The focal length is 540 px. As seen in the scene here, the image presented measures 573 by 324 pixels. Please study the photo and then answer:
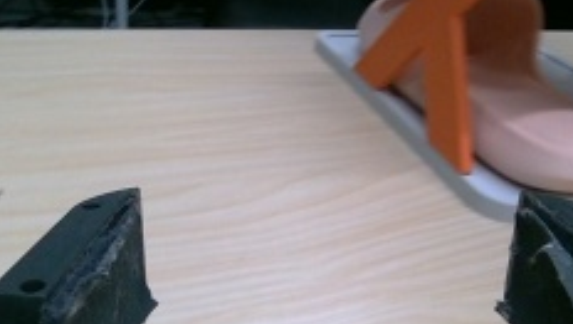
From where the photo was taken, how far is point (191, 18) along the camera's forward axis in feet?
6.93

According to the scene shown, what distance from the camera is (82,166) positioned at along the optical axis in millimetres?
282

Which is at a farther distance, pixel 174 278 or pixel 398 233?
pixel 398 233

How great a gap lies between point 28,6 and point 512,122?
212.9cm

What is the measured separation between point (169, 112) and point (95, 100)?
0.05m

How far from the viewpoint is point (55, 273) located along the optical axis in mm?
69

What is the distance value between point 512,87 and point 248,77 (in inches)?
7.25

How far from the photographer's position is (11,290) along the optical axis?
2.57 inches

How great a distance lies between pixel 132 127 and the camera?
1.061 feet

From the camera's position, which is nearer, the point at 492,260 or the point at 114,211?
the point at 114,211

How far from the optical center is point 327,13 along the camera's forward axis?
1243 millimetres

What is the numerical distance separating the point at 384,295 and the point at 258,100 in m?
0.19

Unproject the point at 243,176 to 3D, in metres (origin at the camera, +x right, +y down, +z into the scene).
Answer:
(-0.024, 0.009, 0.296)

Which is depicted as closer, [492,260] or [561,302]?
[561,302]

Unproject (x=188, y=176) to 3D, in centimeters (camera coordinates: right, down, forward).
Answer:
(-5.3, 0.8, 28.9)

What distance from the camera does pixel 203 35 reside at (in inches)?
18.47

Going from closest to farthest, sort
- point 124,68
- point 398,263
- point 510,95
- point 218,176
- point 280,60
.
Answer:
1. point 398,263
2. point 218,176
3. point 510,95
4. point 124,68
5. point 280,60

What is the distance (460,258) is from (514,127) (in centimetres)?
9.1

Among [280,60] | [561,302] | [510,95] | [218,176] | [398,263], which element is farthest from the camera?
[280,60]

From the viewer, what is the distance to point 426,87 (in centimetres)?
33.3

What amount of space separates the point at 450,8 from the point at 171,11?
196.1 centimetres

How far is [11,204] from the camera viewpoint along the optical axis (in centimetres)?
24.9

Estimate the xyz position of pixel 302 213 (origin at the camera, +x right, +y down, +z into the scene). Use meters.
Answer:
(0.008, 0.027, 0.275)
